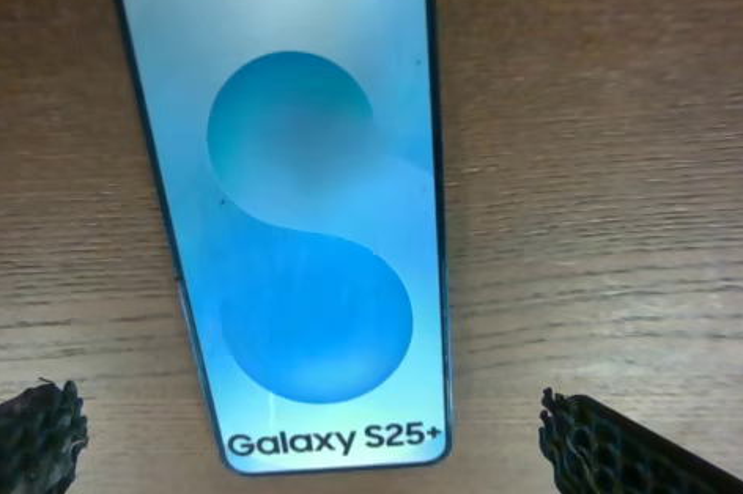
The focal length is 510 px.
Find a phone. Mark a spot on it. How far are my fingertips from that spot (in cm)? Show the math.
Where the fingertips would meet: at (318, 417), depth ≈ 9.5 cm
Phone: at (282, 41), depth ≈ 12.3 cm
Forward = object depth - fingertip depth = 12.3 - 9.5 = 2.8 cm
Right of the fingertips ≈ -0.9 cm
Down from the fingertips ≈ -8.1 cm
Straight-line distance = √(forward² + right² + down²) = √(2.8² + (-0.9)² + (-8.1)²) = 8.6 cm
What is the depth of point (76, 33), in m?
0.131
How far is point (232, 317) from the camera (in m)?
0.149
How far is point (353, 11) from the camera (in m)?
0.120
